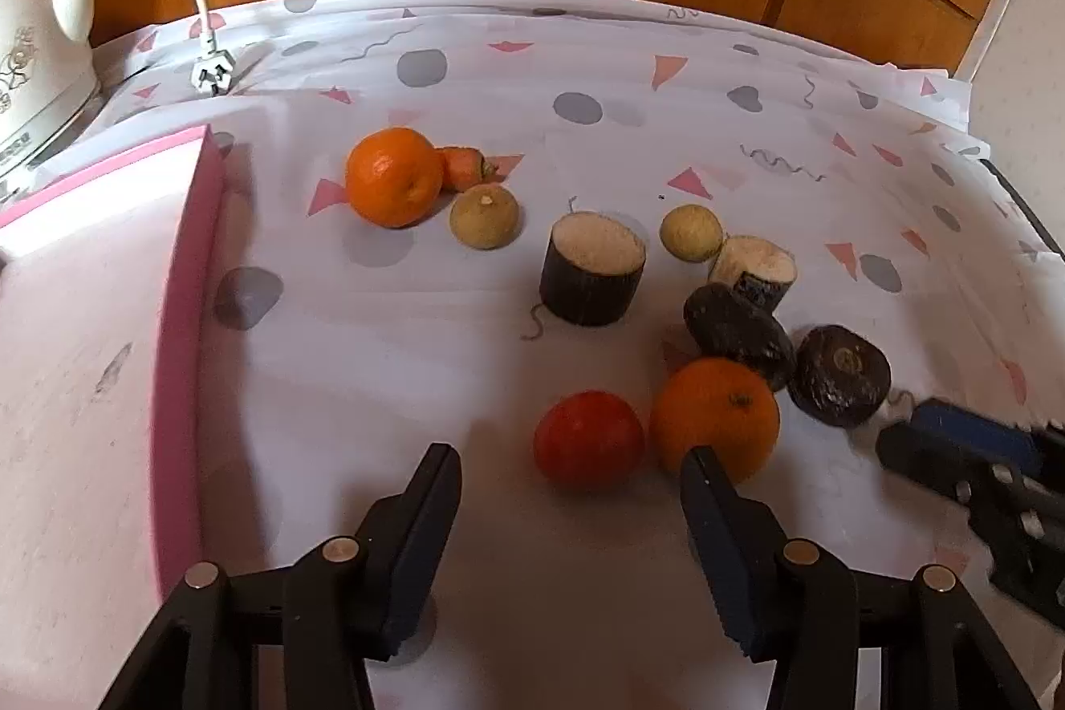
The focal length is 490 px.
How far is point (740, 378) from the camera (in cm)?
13.5
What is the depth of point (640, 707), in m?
0.10
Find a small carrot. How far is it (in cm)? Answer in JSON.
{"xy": [468, 168], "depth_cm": 20.3}
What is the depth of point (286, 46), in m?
0.30
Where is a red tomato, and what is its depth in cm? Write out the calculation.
Position in the image: (588, 443)
Edge pixels: (551, 480), (627, 404)
Apparent size = sqrt((627 - 551)^2 + (480 - 404)^2) = 107 px
Real size ≈ 3.0 cm
Depth = focal length * real size / apparent size = 490 * 3.0 / 107 = 13.7 cm
